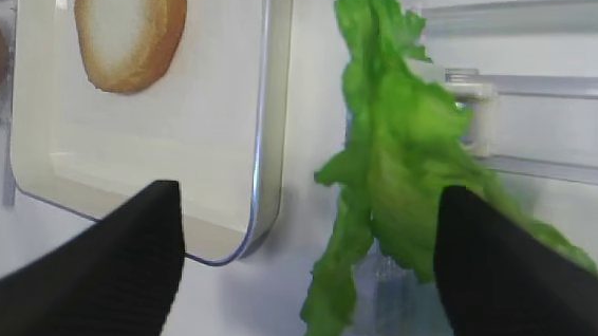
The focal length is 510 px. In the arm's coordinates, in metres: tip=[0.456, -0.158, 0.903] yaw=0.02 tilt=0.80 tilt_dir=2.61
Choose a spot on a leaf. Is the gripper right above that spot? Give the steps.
Leaf: pixel (398, 120)
Going straight down, the gripper lands at: (374, 196)
Error right in the image ≈ 0.018 m
Error up in the image ≈ 0.022 m
Image right, in the arm's axes = (cos(yaw), sin(yaw)) = (cos(0.02), sin(0.02)) = (1.000, 0.020)
Image up, in the arm's axes = (-sin(yaw), cos(yaw)) = (-0.020, 1.000)
Move = error right × image right + error up × image up = 0.018 × (1.000, 0.020) + 0.022 × (-0.020, 1.000) = (0.018, 0.022) m
Goal = tip + move = (0.456, -0.158) + (0.018, 0.022) = (0.474, -0.136) m
Distance to move = √(0.018² + 0.022²) = 0.028 m
Lined up (within 0.02 m)? 0.028 ≥ 0.02, so no
